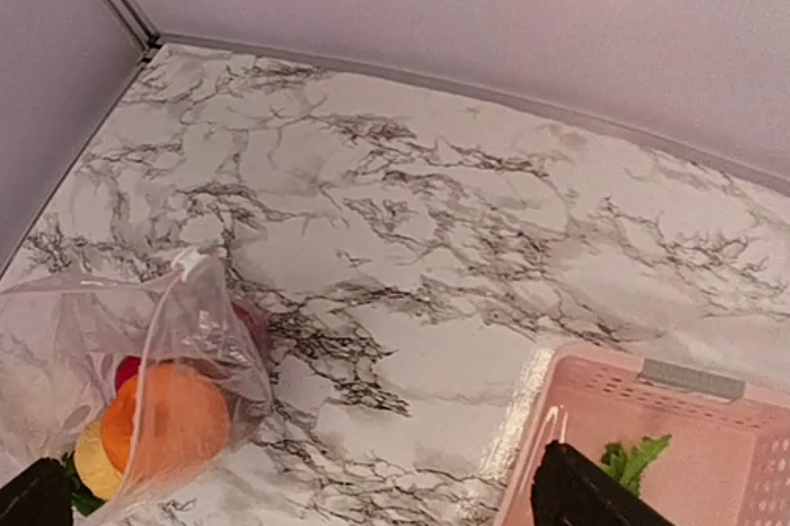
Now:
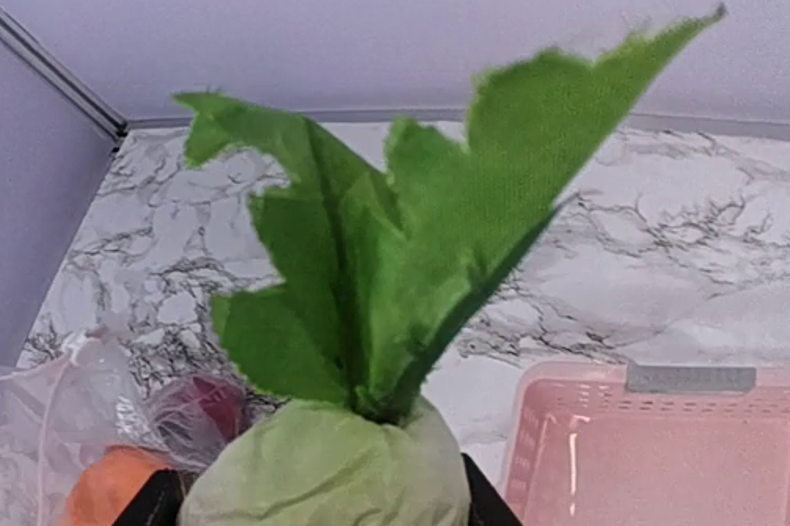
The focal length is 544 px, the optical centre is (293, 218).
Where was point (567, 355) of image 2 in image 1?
[579, 340]
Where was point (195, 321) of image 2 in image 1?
[221, 245]
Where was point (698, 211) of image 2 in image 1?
[708, 239]
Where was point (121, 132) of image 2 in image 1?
[153, 43]
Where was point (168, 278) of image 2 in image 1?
[196, 198]
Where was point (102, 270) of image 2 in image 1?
[122, 179]
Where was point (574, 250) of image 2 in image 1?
[597, 248]
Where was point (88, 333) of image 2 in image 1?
[100, 240]
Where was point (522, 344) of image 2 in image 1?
[540, 322]
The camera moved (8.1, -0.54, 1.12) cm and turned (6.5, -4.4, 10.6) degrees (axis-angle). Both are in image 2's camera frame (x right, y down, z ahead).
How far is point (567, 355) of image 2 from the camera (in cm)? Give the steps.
Match in image 1: (579, 340)
Lens distortion: too large to triangulate
Depth: about 35.4 cm
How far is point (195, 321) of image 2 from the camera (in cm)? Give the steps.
Match in image 1: (221, 245)
Lens distortion: small
With the camera's turn undone = (221, 245) rotated by (-6.5, 4.4, -10.6) degrees = (274, 316)
Parallax in x = 274 - 195 = 79 px
Pixels from centre = 274 - 293 = -19 px
Depth = (focal length * move right - pixels from centre * move ahead) / parallax = (544 * 8.1 - (-19) * 1.12) / 79 = (4406.4 - (-21.28)) / 79 = 4427.68 / 79 = 56.0 cm
